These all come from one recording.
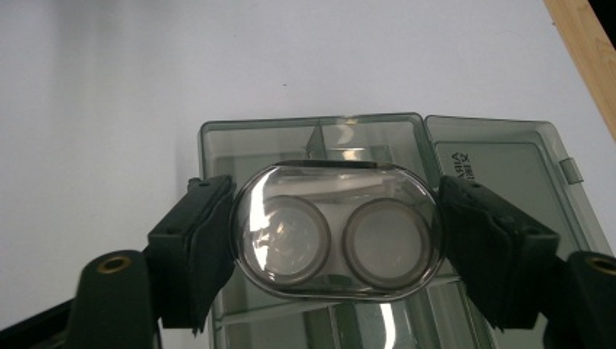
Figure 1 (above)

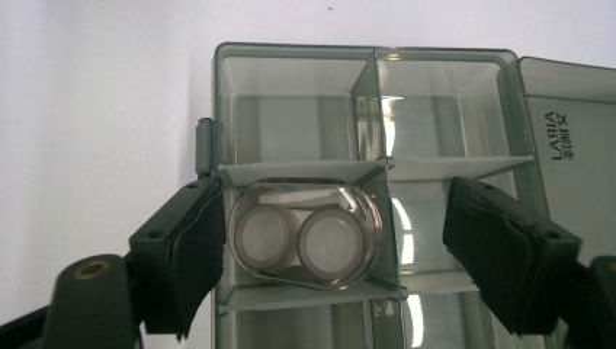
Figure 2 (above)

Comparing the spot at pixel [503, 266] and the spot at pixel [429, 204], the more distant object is the spot at pixel [429, 204].
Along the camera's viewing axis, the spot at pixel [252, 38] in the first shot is 23.8 centimetres out.
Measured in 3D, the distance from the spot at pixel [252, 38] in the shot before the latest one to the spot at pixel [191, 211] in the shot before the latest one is 20.0 centimetres.
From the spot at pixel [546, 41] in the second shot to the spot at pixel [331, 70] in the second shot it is 15.1 centimetres.
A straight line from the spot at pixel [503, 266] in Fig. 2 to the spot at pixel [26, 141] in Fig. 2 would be 19.3 centimetres long.
